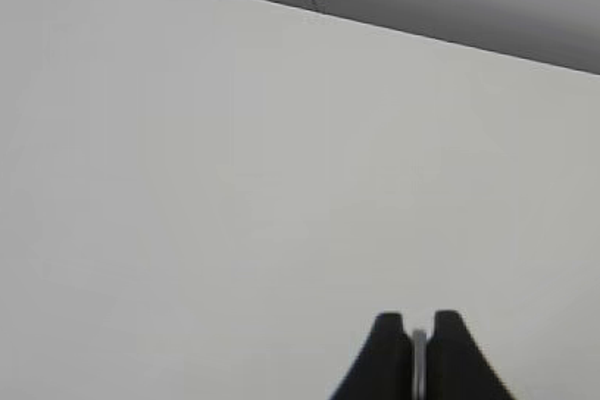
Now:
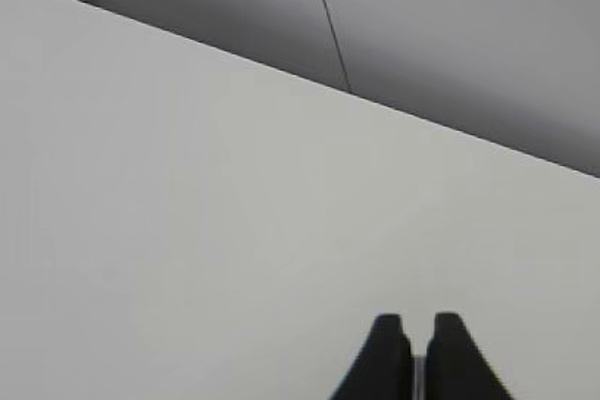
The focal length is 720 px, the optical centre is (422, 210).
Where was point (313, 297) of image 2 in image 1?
[296, 224]
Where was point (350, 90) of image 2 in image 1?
[320, 10]
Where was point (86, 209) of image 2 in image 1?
[51, 157]
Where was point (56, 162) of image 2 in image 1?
[16, 111]
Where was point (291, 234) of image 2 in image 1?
[268, 162]
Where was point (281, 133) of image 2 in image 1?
[248, 58]
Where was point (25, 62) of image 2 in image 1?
out of view
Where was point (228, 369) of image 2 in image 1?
[214, 305]
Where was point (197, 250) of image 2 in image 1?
[171, 187]
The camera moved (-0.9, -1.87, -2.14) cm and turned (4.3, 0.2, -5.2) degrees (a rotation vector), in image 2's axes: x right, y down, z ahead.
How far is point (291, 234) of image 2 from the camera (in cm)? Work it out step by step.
Same point in image 1: (268, 162)
Lens distortion: small
Corrected for the turn = (268, 162) rotated by (-4.3, -0.2, 5.2) degrees = (268, 202)
Parallax in y = 202 - 234 = -32 px
Pixels from centre = 202 - 210 = -8 px
Depth = (focal length * move down - pixels from centre * move ahead) / parallax = (720 * (-1.87) - (-8) * (-2.14)) / (-32) = (-1346.4 - 17.12) / (-32) = -1363.52 / (-32) = 42.6 cm
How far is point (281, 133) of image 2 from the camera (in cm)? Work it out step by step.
Same point in image 1: (248, 58)
Lens distortion: small
Corrected for the turn = (248, 58) rotated by (-4.3, -0.2, 5.2) degrees = (260, 99)
Parallax in y = 99 - 133 = -34 px
Pixels from centre = 99 - 210 = -111 px
Depth = (focal length * move down - pixels from centre * move ahead) / parallax = (720 * (-1.87) - (-111) * (-2.14)) / (-34) = (-1346.4 - 237.54) / (-34) = -1583.94 / (-34) = 46.6 cm
